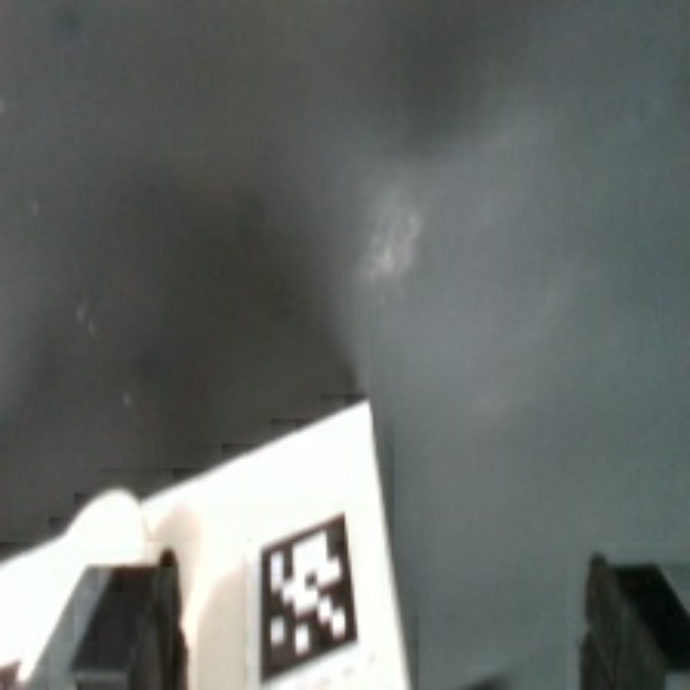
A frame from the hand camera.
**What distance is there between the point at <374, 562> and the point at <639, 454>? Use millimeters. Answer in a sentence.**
The distance of the point at <374, 562> from the point at <639, 454> is about 95 millimeters.

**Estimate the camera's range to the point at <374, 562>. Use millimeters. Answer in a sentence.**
The point at <374, 562> has a depth from the camera of 105 millimeters.

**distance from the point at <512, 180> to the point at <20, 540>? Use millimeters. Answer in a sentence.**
The actual distance between the point at <512, 180> and the point at <20, 540> is close to 136 millimeters.

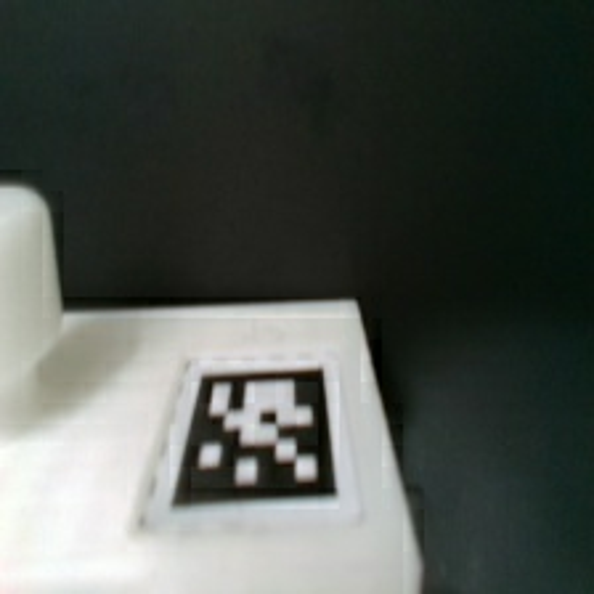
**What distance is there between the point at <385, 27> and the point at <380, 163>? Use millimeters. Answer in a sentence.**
The distance of the point at <385, 27> from the point at <380, 163> is about 14 millimeters.

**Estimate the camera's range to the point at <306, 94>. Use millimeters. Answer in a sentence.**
The point at <306, 94> has a depth from the camera of 79 millimeters.

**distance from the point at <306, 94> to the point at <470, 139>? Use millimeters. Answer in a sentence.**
The actual distance between the point at <306, 94> and the point at <470, 139> is close to 31 millimeters.

